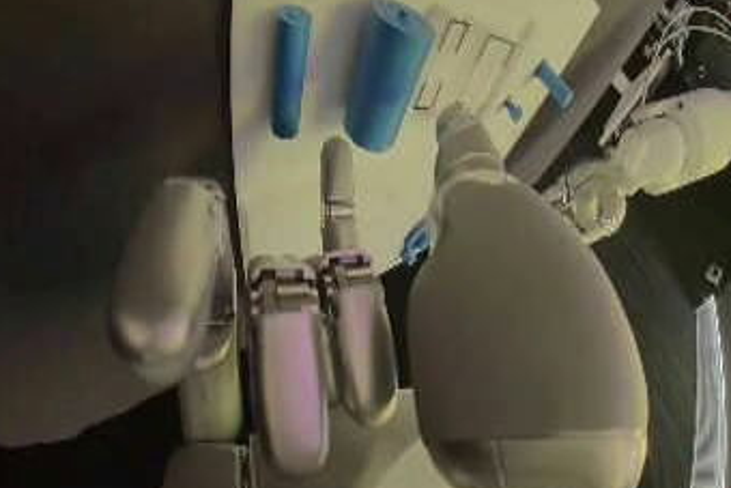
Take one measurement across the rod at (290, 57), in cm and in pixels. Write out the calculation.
Real size ~ 4.9 cm
Endpoints: (284, 139), (294, 8)
Size in the image = sqrt((294 - 284)**2 + (139 - 8)**2) = 131 px
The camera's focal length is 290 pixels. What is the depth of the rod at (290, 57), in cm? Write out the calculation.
Depth = focal length * real size / size in the image = 290 * 4.9 / 131 = 10.8 cm
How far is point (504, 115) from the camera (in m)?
0.301
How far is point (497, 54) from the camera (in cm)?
18.5
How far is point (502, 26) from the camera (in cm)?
19.5
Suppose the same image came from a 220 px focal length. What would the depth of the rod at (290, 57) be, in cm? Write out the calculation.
Depth = focal length * real size / size in the image = 220 * 4.9 / 131 = 8.2 cm
